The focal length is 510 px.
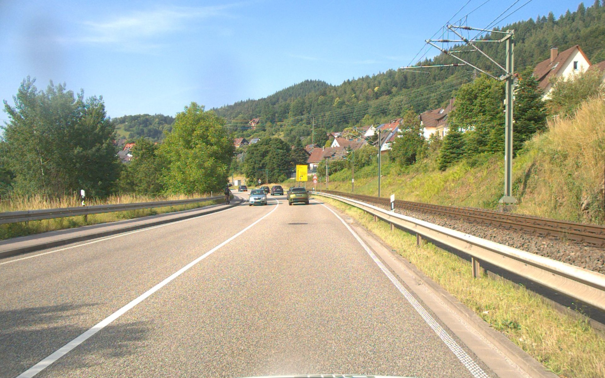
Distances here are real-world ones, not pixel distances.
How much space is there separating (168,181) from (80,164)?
29.2 ft

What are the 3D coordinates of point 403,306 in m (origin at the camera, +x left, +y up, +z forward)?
(-1.21, -1.46, 6.44)

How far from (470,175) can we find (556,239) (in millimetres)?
33033

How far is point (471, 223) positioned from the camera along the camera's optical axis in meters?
13.4

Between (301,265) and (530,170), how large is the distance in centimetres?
1683

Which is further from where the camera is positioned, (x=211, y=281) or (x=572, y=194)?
(x=572, y=194)

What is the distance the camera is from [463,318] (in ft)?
20.0

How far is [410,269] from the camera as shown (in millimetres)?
9651

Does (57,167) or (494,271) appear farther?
(57,167)

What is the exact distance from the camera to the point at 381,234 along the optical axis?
48.2 feet

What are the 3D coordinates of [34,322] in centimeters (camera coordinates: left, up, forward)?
(294, -141, 549)

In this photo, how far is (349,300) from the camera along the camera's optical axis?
22.3 ft

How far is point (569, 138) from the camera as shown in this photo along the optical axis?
19057 millimetres

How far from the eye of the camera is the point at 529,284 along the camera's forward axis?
6725mm

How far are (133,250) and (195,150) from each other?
38.3 metres

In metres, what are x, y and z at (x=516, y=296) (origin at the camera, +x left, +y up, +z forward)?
(-2.63, -1.33, 6.38)

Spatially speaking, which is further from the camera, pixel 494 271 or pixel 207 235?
pixel 207 235

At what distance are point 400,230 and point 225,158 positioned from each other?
157ft

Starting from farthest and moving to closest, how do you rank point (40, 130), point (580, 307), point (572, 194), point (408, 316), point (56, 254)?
point (40, 130), point (572, 194), point (56, 254), point (408, 316), point (580, 307)

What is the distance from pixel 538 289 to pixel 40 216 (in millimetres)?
14680

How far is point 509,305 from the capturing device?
606cm

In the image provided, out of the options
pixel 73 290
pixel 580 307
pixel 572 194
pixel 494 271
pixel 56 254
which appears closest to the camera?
pixel 580 307

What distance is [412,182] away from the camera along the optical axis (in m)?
56.5
